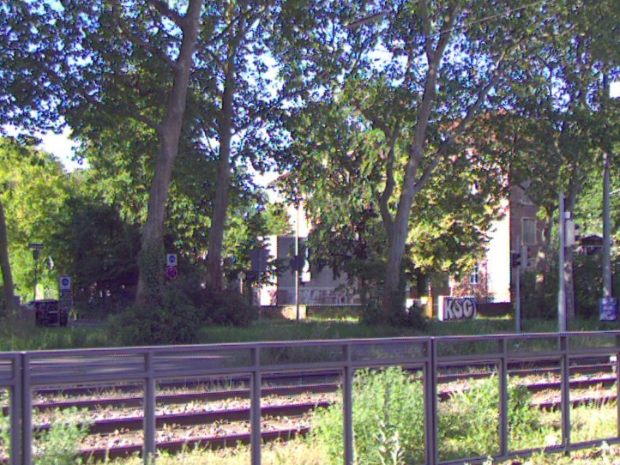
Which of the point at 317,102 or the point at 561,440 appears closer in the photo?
the point at 561,440

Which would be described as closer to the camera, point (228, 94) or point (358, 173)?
point (228, 94)

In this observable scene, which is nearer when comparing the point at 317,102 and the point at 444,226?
the point at 317,102

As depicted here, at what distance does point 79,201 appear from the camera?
163 feet

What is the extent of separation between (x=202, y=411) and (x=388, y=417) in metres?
4.31

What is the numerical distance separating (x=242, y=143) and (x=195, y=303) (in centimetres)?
667

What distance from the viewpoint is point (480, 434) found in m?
7.22

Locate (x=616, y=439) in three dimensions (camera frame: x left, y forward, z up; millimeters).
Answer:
(-2475, 7206, -1630)

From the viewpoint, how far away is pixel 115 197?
49.1 m

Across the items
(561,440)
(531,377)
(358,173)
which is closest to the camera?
(561,440)

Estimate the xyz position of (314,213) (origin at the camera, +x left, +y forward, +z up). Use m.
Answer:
(-0.11, 60.86, 1.30)

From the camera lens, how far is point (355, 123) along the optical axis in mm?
62734

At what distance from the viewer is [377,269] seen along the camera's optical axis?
3372 centimetres

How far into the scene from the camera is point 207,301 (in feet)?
93.8

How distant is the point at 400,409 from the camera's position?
5.96 metres

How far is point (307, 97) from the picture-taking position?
35.7 m

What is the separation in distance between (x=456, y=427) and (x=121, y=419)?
3664 mm

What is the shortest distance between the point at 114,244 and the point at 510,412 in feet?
141

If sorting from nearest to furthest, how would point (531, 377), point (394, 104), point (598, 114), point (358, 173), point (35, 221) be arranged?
point (531, 377) → point (394, 104) → point (598, 114) → point (35, 221) → point (358, 173)

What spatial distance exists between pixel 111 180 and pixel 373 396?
1634 inches

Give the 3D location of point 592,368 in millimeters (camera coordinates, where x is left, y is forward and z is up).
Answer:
(-5301, 16816, -2501)

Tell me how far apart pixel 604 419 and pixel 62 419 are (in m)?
5.75

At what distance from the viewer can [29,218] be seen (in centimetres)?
5497
